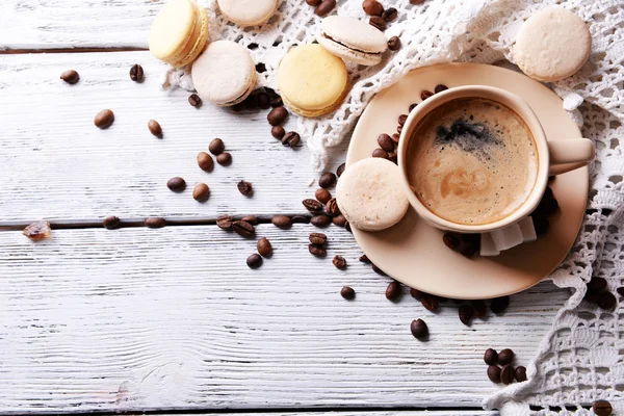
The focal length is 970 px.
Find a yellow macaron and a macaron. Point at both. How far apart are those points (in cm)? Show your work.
Yellow macaron: at (312, 80), depth ≈ 61.0 cm
Macaron: at (552, 45), depth ≈ 58.3 cm
Offset in the image plane ≈ 14.6 cm
Depth offset = 61.0 - 58.3 = 2.7 cm
Straight-line distance = √(offset in the image plane² + depth offset²) = √(14.6² + 2.7²) = 14.8 cm
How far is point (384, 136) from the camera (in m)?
0.595
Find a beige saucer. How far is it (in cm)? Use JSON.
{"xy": [423, 240], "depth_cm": 58.9}
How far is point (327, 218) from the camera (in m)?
0.625
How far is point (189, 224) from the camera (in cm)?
64.1
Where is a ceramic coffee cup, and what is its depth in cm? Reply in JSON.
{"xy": [546, 154], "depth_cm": 53.2}
